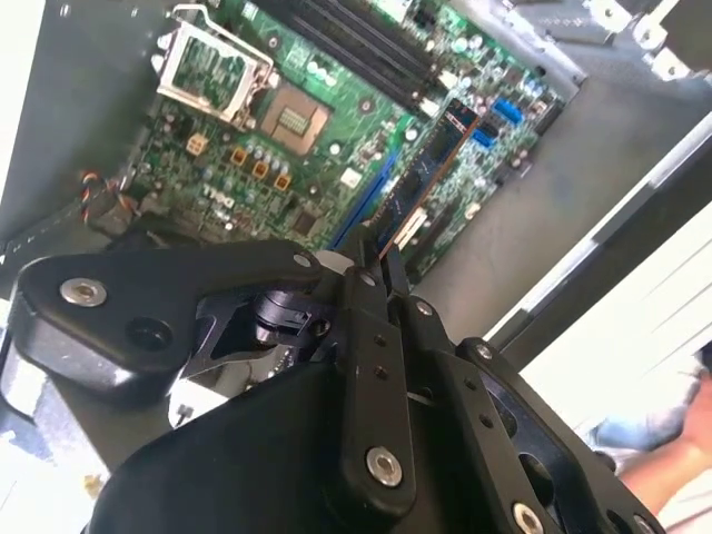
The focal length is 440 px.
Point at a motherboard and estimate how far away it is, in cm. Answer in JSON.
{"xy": [290, 119], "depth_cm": 32.0}
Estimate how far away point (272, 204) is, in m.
0.354
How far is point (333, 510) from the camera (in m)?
0.060
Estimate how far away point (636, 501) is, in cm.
8.5
